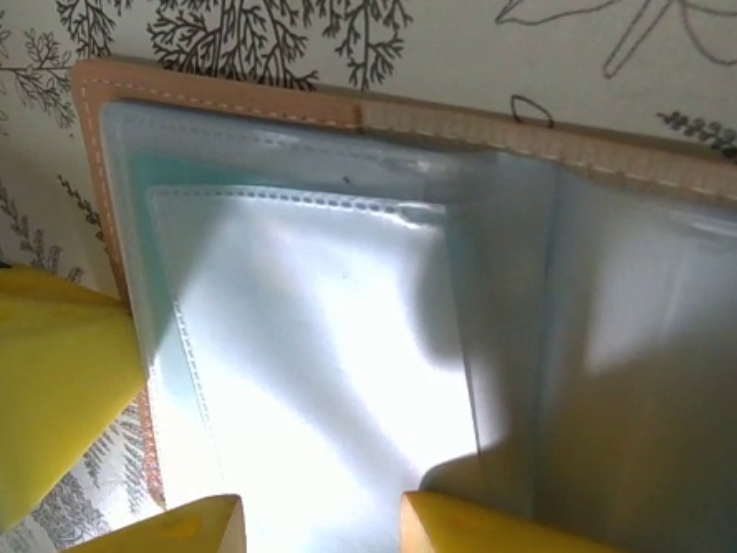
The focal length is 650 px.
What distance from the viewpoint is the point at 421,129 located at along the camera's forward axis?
7.8cm

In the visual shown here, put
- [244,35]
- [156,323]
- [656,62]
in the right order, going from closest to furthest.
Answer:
[656,62] < [244,35] < [156,323]

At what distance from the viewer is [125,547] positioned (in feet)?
0.24

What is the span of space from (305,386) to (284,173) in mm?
34

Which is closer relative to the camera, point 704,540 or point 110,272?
point 704,540

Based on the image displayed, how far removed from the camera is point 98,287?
0.14 metres

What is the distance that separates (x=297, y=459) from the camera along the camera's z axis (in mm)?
111

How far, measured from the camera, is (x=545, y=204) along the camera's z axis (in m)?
0.07

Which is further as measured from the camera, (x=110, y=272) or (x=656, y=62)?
(x=110, y=272)

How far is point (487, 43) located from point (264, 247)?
0.138 ft

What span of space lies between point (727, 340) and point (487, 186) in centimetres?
2.9

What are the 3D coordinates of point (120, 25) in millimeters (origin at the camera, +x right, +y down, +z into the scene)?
(-40, -41, 102)

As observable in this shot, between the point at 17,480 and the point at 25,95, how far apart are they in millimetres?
75

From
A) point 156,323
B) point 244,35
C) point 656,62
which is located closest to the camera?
point 656,62

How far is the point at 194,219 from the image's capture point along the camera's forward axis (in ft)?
0.33

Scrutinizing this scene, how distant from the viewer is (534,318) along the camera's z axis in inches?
3.11

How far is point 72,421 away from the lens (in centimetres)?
11.1

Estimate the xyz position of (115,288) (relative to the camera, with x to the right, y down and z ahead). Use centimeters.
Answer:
(-5.4, 0.3, 13.4)

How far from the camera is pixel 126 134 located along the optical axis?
4.07 inches

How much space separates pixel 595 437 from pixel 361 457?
37 millimetres

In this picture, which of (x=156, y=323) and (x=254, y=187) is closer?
(x=254, y=187)

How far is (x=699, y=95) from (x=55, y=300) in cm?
11.0

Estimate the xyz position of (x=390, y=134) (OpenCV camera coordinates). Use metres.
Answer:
(0.003, -0.018, 0.081)
